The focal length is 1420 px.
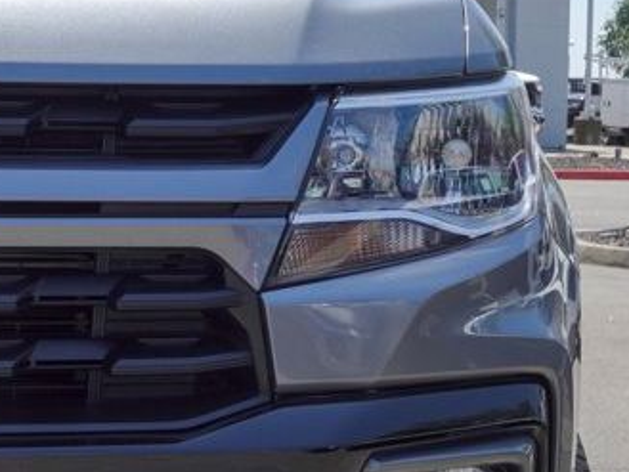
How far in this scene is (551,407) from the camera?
6.76 feet

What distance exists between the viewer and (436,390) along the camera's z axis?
1.95m

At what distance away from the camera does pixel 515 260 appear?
6.68 feet

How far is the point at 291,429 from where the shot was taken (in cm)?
187

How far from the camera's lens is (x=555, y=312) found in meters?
2.11

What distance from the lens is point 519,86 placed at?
2285 millimetres

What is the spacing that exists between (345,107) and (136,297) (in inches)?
15.6

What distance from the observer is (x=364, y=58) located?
79.5 inches

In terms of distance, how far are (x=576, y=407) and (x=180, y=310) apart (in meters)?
0.69

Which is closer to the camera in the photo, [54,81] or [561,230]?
[54,81]

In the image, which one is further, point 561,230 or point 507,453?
point 561,230

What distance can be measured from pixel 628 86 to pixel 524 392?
3348cm

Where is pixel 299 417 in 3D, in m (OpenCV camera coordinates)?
(-0.02, 0.24, 1.88)

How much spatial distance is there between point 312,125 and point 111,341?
401 millimetres

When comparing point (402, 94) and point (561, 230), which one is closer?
point (402, 94)

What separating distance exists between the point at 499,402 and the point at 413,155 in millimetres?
370

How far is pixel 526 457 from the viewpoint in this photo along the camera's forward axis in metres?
2.00

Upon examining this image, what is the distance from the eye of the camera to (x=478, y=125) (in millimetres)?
2109

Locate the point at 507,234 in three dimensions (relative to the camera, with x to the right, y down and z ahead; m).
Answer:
(0.28, 0.00, 2.06)

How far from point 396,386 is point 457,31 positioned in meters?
0.58

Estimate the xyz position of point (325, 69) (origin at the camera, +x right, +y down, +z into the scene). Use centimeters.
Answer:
(2, -23, 198)
